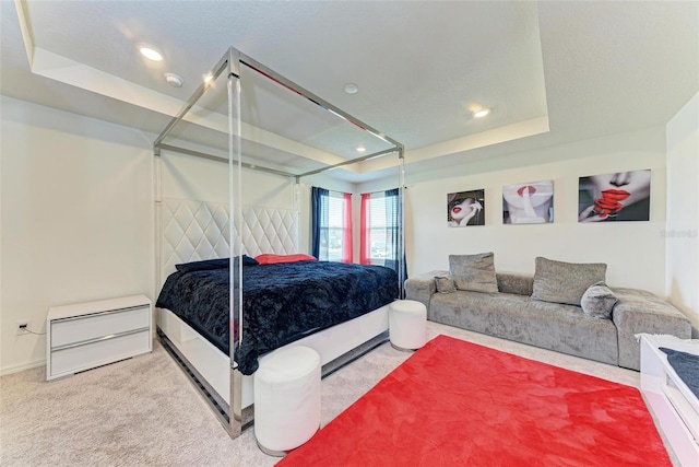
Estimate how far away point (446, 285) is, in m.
3.61
